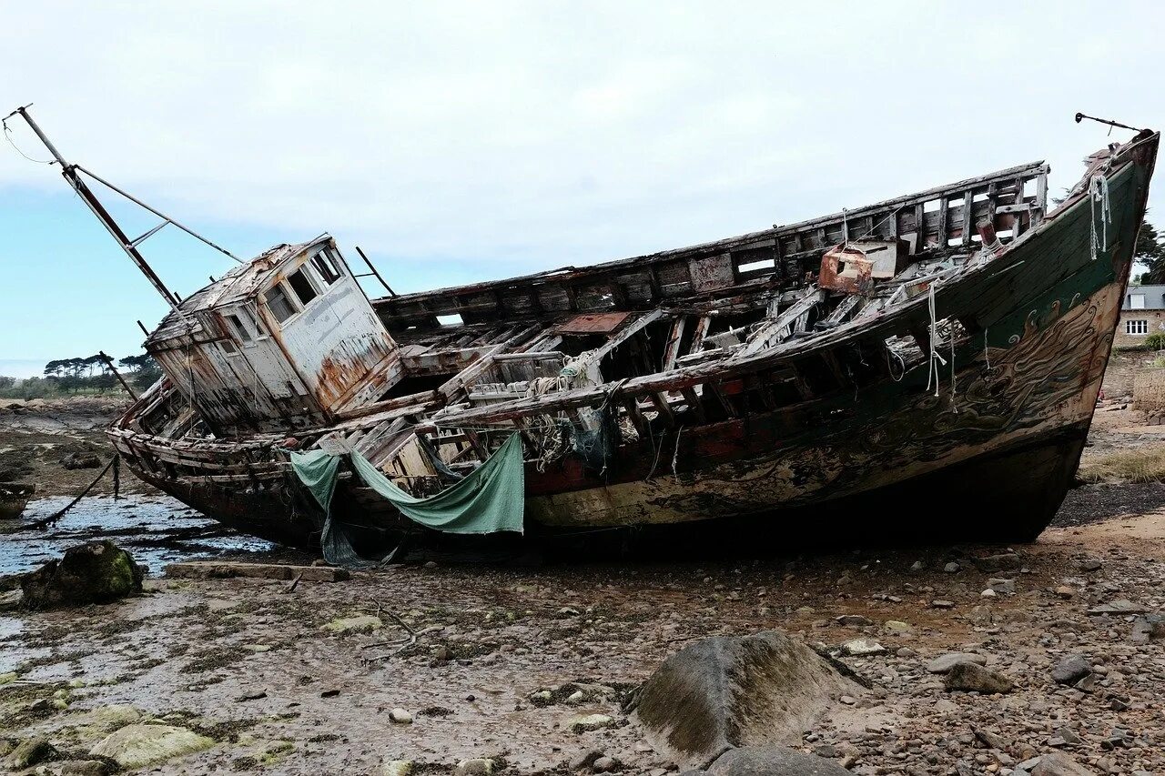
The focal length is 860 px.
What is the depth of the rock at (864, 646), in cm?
629.7
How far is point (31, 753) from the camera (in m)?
5.221
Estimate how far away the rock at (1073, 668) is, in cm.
525.0
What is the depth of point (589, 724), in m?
5.328
